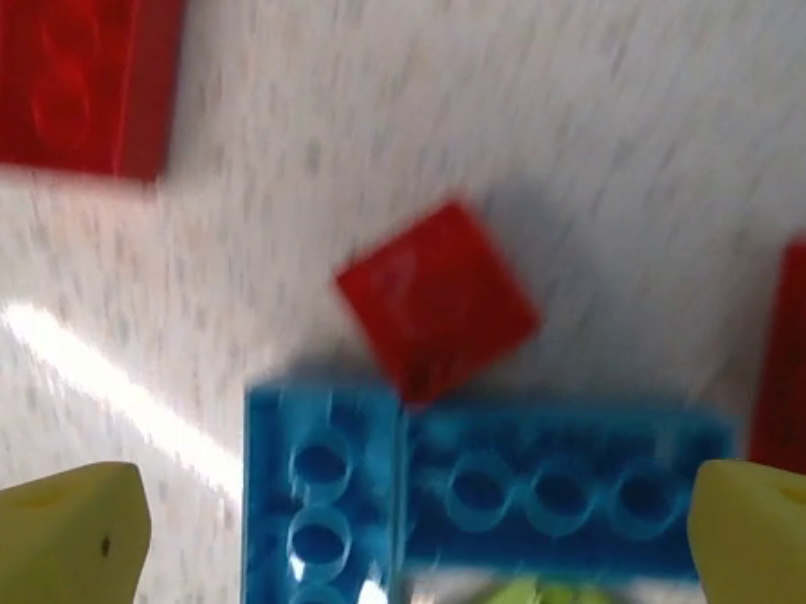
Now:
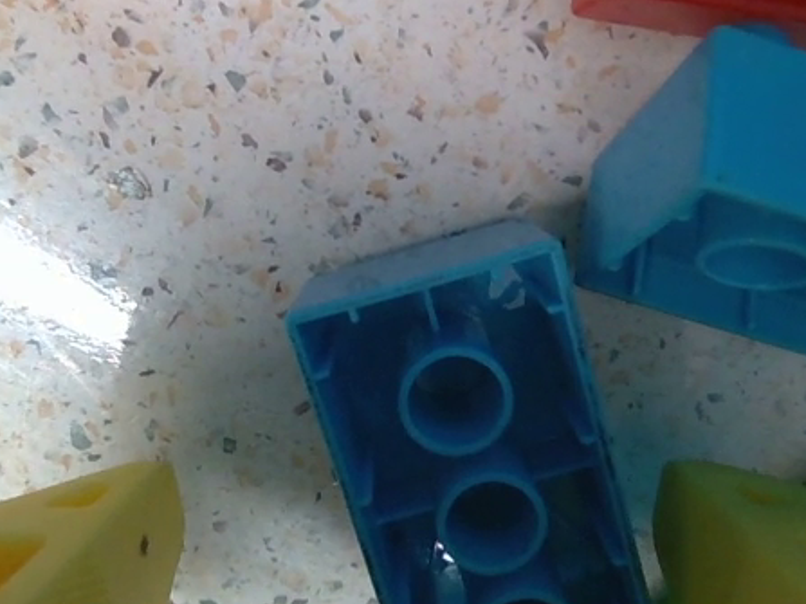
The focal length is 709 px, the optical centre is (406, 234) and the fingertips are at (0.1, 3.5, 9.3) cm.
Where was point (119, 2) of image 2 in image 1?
[120, 230]
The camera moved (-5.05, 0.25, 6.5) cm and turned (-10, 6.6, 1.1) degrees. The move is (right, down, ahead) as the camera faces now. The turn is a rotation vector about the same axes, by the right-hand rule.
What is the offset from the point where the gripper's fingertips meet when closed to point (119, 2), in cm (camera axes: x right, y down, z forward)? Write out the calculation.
Same point in image 1: (120, 230)
Lens distortion: small
Corrected for the turn = (120, 230) rotated by (10, -6.6, -1.1) degrees = (13, 108)
Shift in x = 13 - 119 = -106 px
Pixels from centre = 13 - 406 = -393 px
Depth = (focal length × move right - pixels from centre × move ahead) / shift = (709 × (-5.05) - (-393) × 6.5) / (-106) = (-3580.45 - (-2554.5)) / (-106) = -1025.95 / (-106) = 9.7 cm
Right of the camera = (x - centre x) × depth / focal length = (119 - 406) × 9.7 / 709 = -3.9 cm
Down from the camera = (y - centre y) × depth / focal length = (2 - 234) × 9.7 / 709 = -3.2 cm
Offset = (right, down, depth) - fingertips = (-3.9, -3.2, 9.7) - (0.1, 3.5, 9.3) = (-4.0, -6.7, 0.4) cm
Between the fingers? no
